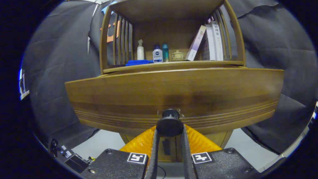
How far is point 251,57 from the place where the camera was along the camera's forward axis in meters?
0.592

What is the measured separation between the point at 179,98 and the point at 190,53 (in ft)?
1.288

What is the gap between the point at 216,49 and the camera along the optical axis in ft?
1.348

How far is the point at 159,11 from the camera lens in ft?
1.365

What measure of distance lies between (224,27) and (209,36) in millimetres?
110

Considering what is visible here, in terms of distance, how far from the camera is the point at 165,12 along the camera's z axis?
437 mm

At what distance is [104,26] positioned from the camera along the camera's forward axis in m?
0.311

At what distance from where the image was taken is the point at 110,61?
103.1 cm

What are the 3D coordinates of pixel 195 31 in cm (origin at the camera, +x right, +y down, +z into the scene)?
(23.3, -45.0, 55.0)

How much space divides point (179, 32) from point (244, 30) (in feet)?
2.257

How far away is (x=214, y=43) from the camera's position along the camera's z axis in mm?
412

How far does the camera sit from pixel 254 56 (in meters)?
0.557

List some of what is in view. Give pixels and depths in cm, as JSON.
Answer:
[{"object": "lidded ceramic pot", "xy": [177, 55], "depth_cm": 54.6}, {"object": "wooden countertop", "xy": [169, 64], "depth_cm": 32.2}, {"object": "blue cloth", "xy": [138, 62], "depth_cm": 53.0}, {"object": "white spray bottle", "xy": [141, 49], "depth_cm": 60.0}]

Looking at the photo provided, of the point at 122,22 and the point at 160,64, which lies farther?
the point at 122,22

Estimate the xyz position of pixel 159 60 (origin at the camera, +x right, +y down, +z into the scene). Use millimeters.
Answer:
(1, -207, 609)

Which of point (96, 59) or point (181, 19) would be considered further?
point (96, 59)

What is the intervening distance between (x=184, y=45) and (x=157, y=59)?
0.706 feet

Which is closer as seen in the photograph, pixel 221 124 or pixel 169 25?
pixel 221 124
